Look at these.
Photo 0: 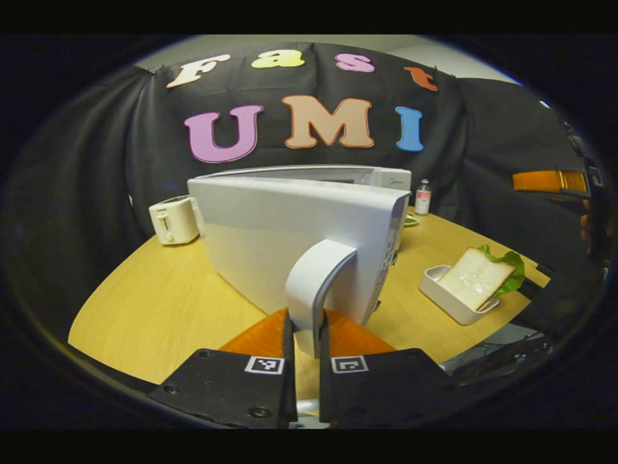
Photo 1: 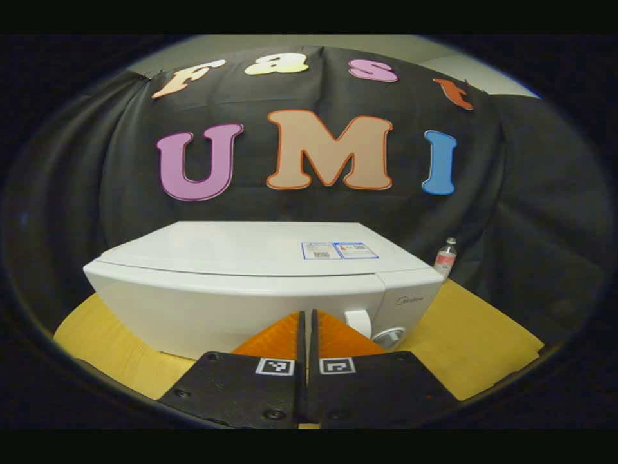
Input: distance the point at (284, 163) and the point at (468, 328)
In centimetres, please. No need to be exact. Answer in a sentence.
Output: The real-world distance between the point at (284, 163) and the point at (468, 328) is approximately 69 centimetres.
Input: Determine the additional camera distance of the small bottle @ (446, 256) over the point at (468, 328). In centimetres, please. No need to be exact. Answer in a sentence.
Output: The range offset of the small bottle @ (446, 256) beyond the point at (468, 328) is 19 centimetres.
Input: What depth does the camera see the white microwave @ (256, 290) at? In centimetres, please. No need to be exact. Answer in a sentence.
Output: The estimated depth of the white microwave @ (256, 290) from the camera is 14 centimetres.
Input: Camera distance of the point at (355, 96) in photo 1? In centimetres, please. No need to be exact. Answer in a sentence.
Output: The z-distance from the camera to the point at (355, 96) in photo 1 is 50 centimetres.
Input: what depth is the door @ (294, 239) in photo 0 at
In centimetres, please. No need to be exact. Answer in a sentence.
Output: In camera coordinates, the door @ (294, 239) in photo 0 has a depth of 15 centimetres.
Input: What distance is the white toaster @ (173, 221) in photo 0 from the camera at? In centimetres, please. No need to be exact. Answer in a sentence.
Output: The distance from the camera to the white toaster @ (173, 221) in photo 0 is 50 centimetres.
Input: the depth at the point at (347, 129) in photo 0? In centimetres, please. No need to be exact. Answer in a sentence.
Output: The distance from the camera to the point at (347, 129) in photo 0 is 70 centimetres.
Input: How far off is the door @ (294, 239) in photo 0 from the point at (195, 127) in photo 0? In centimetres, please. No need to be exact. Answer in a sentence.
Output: In the real scene, the point at (195, 127) in photo 0 and the door @ (294, 239) in photo 0 are separated by 77 centimetres, point to point.
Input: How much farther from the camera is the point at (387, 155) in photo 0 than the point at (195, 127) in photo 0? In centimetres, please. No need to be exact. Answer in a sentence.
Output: The offset in depth of the point at (387, 155) in photo 0 relative to the point at (195, 127) in photo 0 is 15 centimetres.
